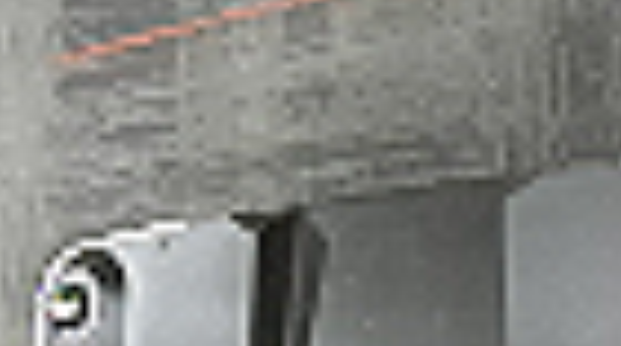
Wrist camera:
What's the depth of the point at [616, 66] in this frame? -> The camera sees the point at [616, 66] at a depth of 0.705 m.
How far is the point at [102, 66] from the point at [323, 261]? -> The real-world distance between the point at [102, 66] and the point at [323, 261] is approximately 0.608 m.
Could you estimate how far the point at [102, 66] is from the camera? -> The point at [102, 66] appears at a camera distance of 1.073 m.
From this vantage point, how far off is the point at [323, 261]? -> In this image, the depth of the point at [323, 261] is roughly 0.580 m.
